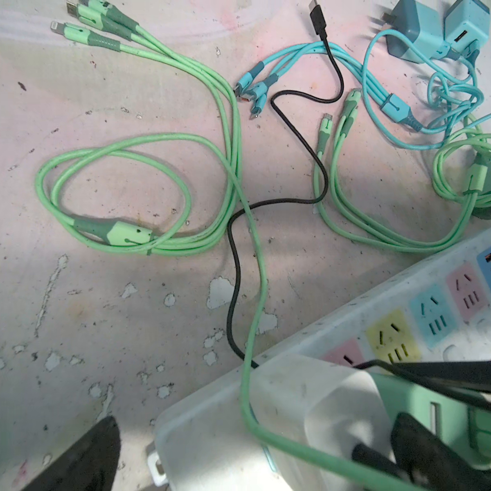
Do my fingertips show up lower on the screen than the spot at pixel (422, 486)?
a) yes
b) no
b) no
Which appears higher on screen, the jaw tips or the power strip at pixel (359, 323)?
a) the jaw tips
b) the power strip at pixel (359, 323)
b) the power strip at pixel (359, 323)
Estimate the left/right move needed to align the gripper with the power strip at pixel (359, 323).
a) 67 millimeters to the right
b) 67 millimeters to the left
a) 67 millimeters to the right
